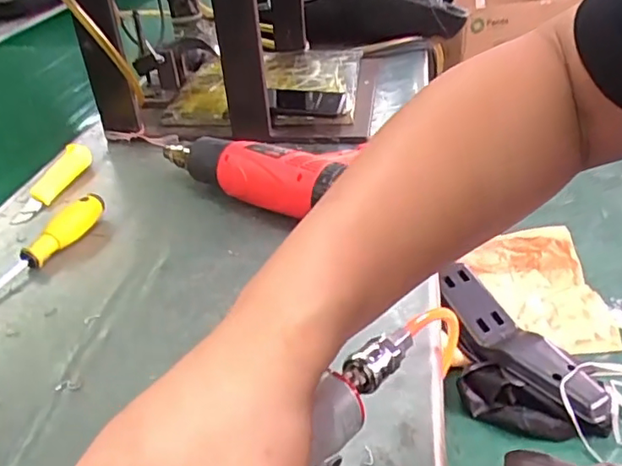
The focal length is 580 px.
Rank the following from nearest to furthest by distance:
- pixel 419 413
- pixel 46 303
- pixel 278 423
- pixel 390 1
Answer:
pixel 278 423, pixel 419 413, pixel 46 303, pixel 390 1

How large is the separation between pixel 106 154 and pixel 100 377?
0.463 metres

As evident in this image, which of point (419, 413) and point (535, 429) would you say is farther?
point (535, 429)

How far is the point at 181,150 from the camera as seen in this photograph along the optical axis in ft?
2.477

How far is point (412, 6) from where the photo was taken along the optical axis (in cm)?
128.7

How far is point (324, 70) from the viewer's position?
1025 millimetres

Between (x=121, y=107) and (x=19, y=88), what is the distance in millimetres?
828

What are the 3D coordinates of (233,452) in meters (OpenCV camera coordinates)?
(-0.027, 0.076, 0.201)

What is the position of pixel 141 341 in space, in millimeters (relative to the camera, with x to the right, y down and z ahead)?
(-152, 97, 521)

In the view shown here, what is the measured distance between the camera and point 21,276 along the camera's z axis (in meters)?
0.610

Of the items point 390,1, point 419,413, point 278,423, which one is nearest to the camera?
point 278,423

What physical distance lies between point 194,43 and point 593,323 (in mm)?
1305

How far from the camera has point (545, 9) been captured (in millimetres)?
2026

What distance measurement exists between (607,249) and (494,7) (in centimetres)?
99.3

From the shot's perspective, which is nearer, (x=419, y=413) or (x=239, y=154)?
(x=419, y=413)

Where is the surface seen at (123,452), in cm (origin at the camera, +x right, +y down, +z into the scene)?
(-6.7, 7.8, 20.7)

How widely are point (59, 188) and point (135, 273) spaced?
0.243 m

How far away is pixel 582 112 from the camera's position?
29.3 centimetres

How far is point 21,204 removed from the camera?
2.437 ft

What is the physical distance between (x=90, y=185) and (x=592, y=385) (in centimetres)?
113.8

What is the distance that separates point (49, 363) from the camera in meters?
0.507

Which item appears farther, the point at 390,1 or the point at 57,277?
the point at 390,1

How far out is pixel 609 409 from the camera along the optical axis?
1.251 meters
